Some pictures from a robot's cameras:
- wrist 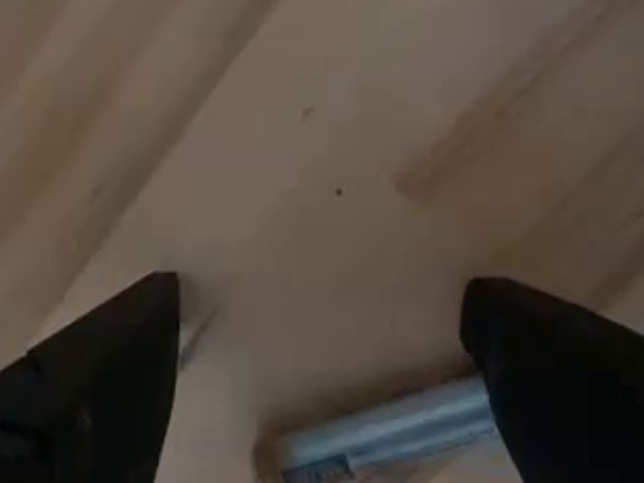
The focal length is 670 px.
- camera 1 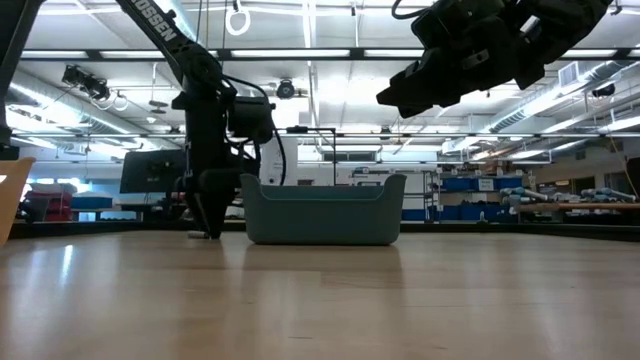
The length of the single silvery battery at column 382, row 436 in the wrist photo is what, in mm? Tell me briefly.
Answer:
Estimated 33 mm.
